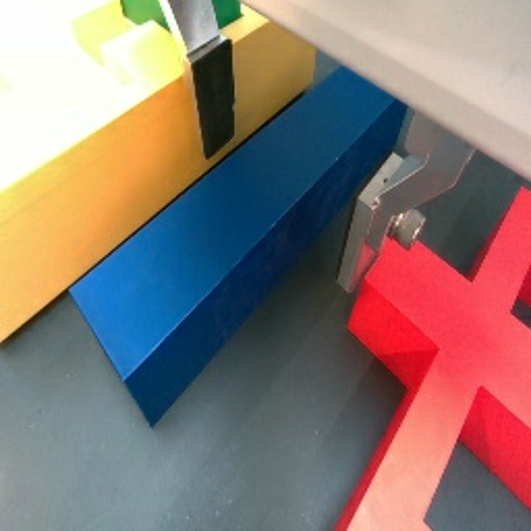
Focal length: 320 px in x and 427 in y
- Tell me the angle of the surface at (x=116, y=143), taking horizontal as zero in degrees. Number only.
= 88
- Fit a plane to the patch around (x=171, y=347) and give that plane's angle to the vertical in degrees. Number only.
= 0
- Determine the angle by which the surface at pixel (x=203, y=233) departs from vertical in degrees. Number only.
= 90
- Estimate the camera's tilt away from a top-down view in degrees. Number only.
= 37
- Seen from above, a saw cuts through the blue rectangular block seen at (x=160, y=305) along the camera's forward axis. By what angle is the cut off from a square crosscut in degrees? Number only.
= 47
